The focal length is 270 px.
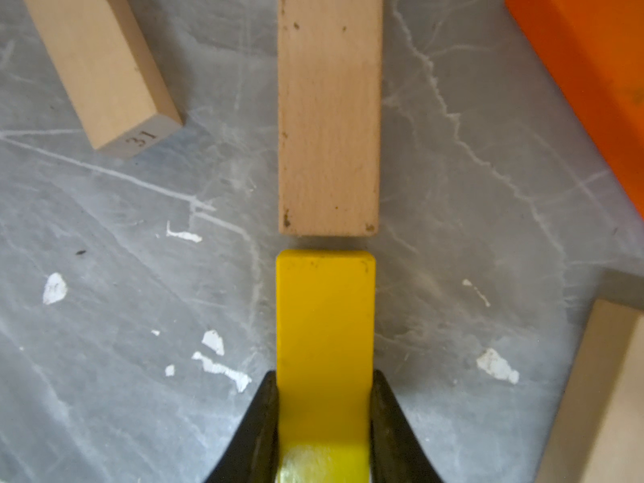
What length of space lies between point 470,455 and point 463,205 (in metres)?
0.083

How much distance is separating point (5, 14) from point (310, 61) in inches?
4.64

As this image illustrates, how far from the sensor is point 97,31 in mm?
79

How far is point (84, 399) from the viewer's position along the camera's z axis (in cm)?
10.8

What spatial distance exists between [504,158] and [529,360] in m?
0.065

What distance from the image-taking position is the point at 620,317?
0.082m

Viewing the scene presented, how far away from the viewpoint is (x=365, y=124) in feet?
0.248

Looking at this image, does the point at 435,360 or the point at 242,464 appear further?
the point at 435,360

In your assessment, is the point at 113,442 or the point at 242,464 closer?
the point at 242,464

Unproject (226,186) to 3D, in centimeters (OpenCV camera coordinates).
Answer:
(-3.4, -1.9, 9.5)

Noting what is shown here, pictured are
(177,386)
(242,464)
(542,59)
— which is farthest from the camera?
(177,386)

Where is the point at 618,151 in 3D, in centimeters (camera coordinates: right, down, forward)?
(8.8, -2.5, 8.1)

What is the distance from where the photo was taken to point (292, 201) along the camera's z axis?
0.261 ft

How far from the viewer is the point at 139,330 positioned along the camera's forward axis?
0.103 meters

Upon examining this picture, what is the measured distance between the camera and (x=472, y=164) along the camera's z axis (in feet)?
0.291

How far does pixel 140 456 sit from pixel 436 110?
164mm

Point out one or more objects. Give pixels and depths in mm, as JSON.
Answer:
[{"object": "yellow block", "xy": [325, 318], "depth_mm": 81}, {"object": "tan block", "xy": [329, 126], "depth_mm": 76}]

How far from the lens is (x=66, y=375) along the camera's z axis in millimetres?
107
